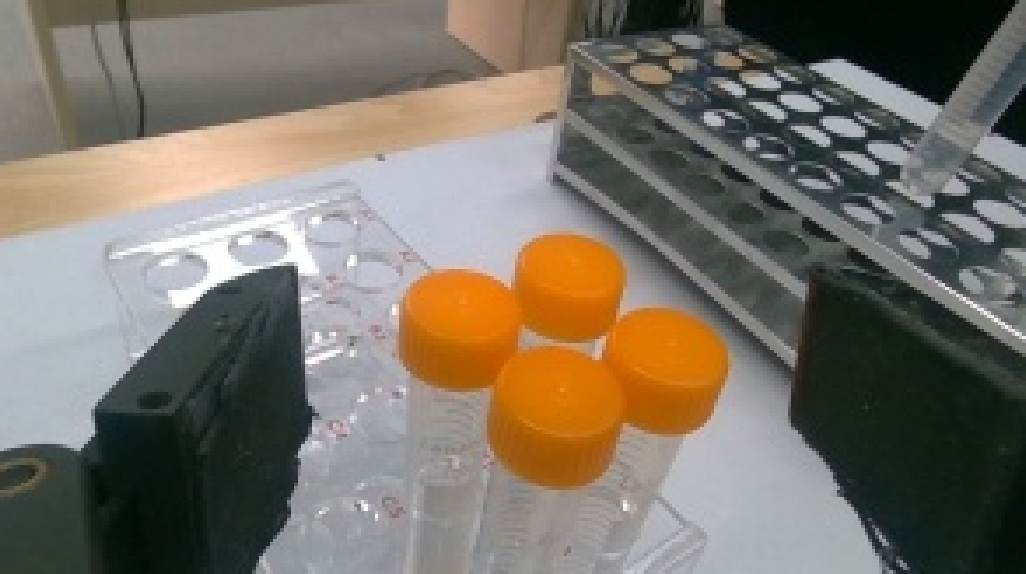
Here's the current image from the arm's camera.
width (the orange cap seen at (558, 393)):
2 cm
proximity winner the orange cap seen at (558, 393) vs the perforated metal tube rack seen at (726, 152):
the orange cap
